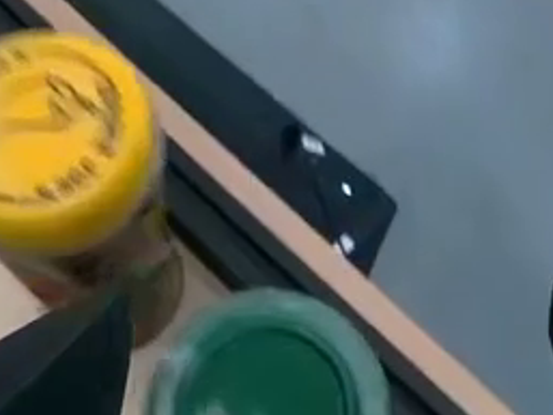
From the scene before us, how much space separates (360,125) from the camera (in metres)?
1.28

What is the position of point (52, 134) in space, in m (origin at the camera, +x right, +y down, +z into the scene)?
(-0.047, -0.015, 0.145)

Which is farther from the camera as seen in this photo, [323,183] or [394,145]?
[394,145]

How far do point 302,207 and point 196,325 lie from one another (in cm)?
51.0

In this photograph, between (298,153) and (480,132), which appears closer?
(298,153)

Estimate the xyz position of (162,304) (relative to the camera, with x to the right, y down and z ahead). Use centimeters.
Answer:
(-3.7, 3.1, 22.4)

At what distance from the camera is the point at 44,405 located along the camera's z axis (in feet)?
0.24

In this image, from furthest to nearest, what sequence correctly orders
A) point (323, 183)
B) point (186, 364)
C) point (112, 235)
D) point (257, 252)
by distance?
point (323, 183), point (257, 252), point (112, 235), point (186, 364)

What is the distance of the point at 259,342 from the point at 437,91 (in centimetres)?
125.4

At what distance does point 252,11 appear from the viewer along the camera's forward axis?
136.3 centimetres

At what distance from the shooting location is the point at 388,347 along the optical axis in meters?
0.23

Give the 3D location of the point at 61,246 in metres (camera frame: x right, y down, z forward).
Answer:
(-0.045, 0.008, 0.144)

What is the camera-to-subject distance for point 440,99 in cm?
131.6

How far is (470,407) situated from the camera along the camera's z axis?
223 mm

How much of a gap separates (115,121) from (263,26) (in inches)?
49.19

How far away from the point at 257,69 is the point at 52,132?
1.19m

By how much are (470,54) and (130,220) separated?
131.3 cm

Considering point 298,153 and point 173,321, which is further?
point 298,153

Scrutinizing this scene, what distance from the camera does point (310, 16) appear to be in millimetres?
1370

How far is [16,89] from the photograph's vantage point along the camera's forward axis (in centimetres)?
15.0

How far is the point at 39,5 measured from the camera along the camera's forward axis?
0.897 ft

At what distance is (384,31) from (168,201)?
3.940 feet

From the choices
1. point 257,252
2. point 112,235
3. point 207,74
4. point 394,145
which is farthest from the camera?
point 394,145
